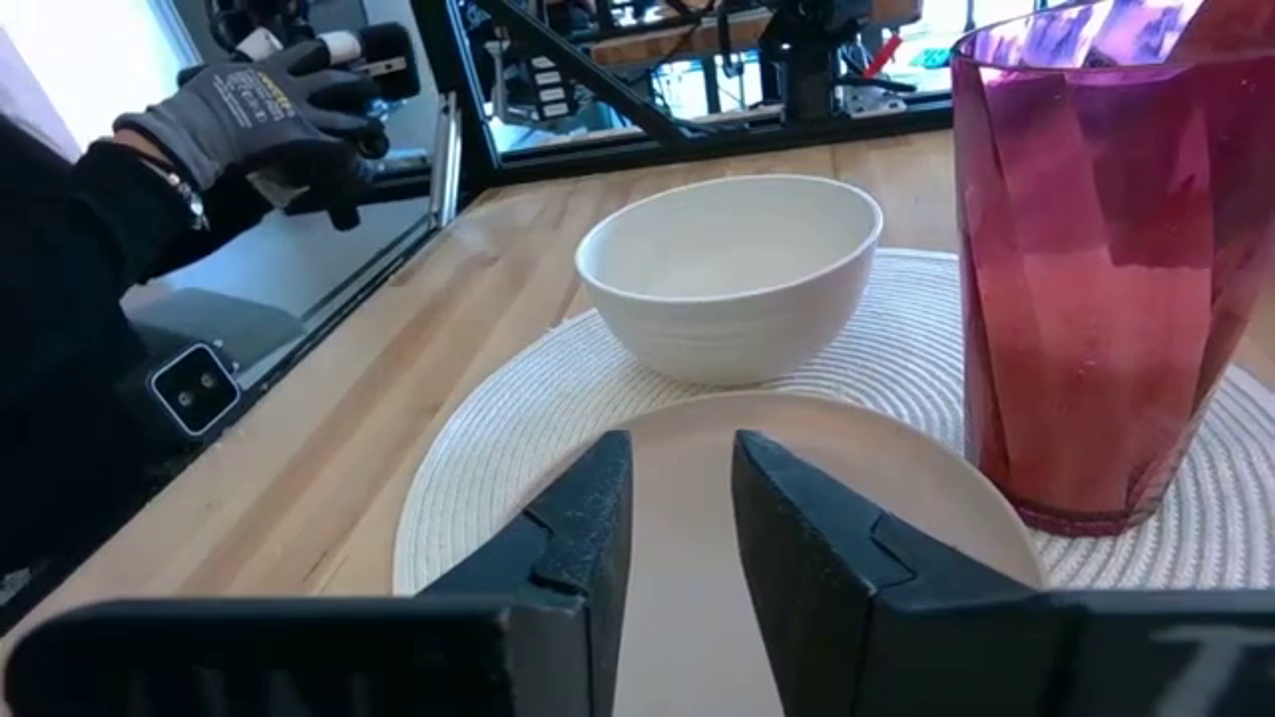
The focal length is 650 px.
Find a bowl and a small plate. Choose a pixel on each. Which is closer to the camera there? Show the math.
Bowl: pixel (724, 267), depth ≈ 38.6 cm
Small plate: pixel (692, 654), depth ≈ 21.7 cm
Compare the depths: 21.7 < 38.6
Answer: small plate
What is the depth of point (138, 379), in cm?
36.3
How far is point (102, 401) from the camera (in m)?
0.393
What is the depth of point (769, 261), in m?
0.377
